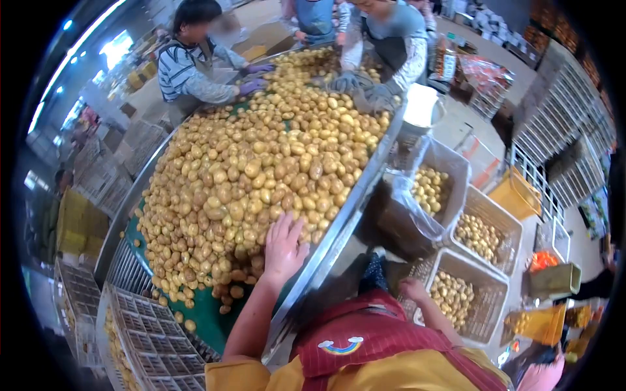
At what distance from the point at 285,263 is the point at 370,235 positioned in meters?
0.971

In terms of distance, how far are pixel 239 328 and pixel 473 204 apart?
128.4 centimetres

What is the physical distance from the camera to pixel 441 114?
95.3 cm

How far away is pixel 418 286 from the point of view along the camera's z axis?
51.2 cm

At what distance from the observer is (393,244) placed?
120.0 cm

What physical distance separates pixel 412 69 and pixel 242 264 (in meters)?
1.009

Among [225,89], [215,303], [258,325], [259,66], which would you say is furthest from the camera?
[259,66]

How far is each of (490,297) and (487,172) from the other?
680 mm

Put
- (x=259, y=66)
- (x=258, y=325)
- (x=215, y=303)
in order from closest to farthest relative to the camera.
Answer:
1. (x=258, y=325)
2. (x=215, y=303)
3. (x=259, y=66)

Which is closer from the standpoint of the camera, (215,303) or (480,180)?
(215,303)

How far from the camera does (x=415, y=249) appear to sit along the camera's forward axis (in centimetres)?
107.6

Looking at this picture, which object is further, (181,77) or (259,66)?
(259,66)

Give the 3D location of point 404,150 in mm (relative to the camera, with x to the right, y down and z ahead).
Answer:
(749, -434, 1626)

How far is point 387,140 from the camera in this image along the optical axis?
0.661 m

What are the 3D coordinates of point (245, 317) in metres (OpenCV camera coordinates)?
(-0.156, 0.249, 0.346)

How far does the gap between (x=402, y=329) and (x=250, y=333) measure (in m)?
0.297

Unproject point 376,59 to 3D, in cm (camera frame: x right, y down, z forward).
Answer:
(33.0, -81.2, 91.8)

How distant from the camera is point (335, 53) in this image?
102.8 centimetres

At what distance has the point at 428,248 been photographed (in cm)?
100.1

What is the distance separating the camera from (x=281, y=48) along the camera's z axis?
5.214 ft

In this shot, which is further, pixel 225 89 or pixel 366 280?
pixel 366 280

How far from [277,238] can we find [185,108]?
0.885 metres

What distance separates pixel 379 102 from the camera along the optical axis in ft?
2.402
